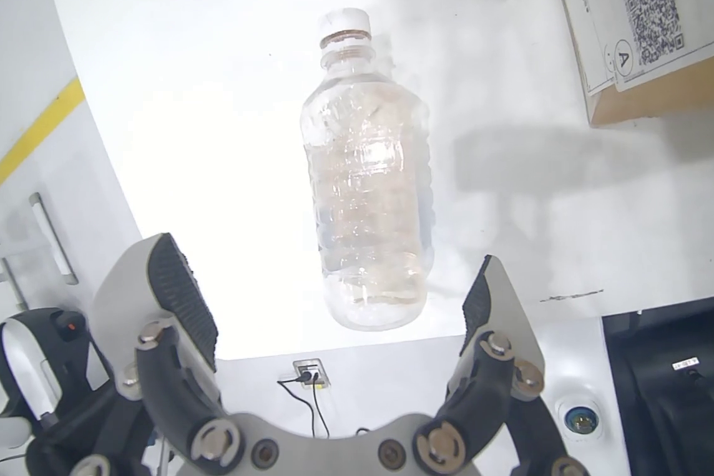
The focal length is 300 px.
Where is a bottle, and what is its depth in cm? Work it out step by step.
Pixel: (369, 186)
Endpoints: (357, 8), (377, 330)
Size in pixels = sqrt((377 - 357)^2 + (330 - 8)^2) = 323 px
True size: about 18.0 cm
Depth = focal length * true size / size in pixels = 300 * 18.0 / 323 = 16.7 cm
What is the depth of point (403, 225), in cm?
17.2
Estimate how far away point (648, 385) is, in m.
0.467
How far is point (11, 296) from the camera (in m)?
1.653
